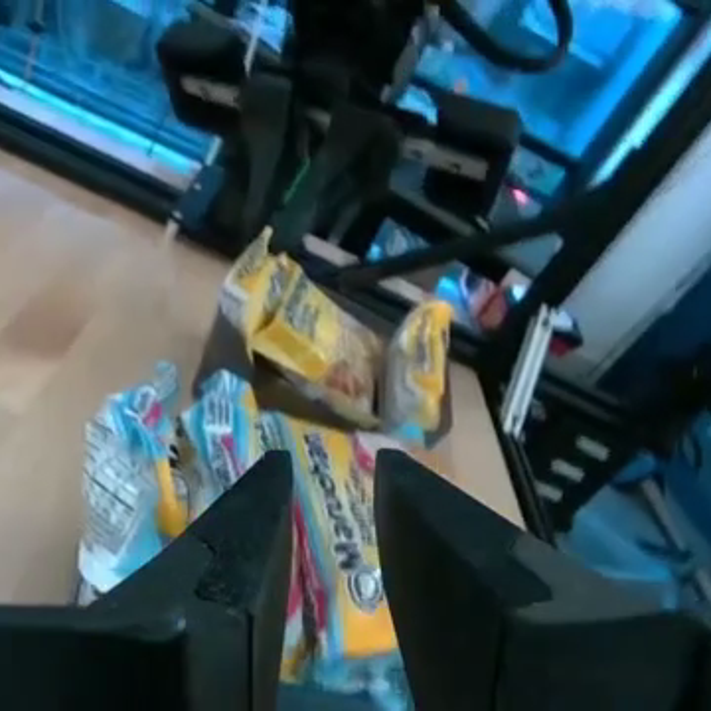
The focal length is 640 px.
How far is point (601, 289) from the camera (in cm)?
333.5
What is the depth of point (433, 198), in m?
0.344
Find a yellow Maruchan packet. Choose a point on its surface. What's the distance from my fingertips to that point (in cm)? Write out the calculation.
Where the fingertips would meet: at (330, 473), depth: about 11.0 cm
Yellow Maruchan packet: at (415, 356), depth: about 49.6 cm
Forward = object depth - fingertip depth = 49.6 - 11.0 = 38.6 cm
Right of the fingertips: about 10.2 cm
Down from the fingertips: about -2.3 cm
Total distance = sqrt(forward^2 + right^2 + down^2) = sqrt(38.6^2 + 10.2^2 + (-2.3)^2) = 40.0 cm
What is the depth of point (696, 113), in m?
0.609
